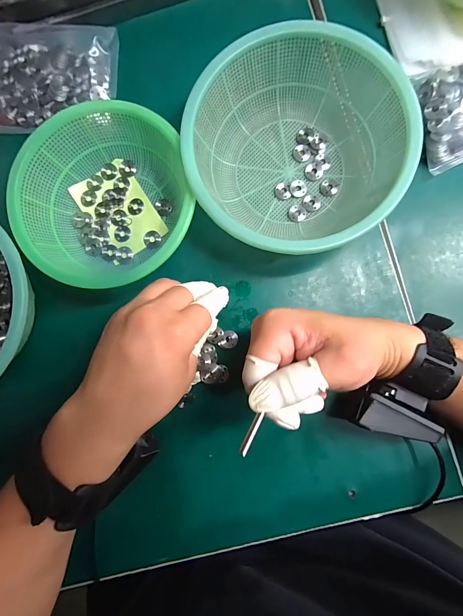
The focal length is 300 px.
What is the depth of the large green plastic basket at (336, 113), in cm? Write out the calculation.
Endpoints: (180, 133), (424, 133)
Physical size ≈ 22.0 cm
Apparent size = 424 - 180 = 244 px
Depth = focal length × physical size / apparent size = 300 × 22.0 / 244 = 27.0 cm
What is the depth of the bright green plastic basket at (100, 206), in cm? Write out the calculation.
Endpoints: (5, 200), (195, 200)
Physical size ≈ 17.7 cm
Apparent size = 195 - 5 = 190 px
Depth = focal length × physical size / apparent size = 300 × 17.7 / 190 = 27.9 cm
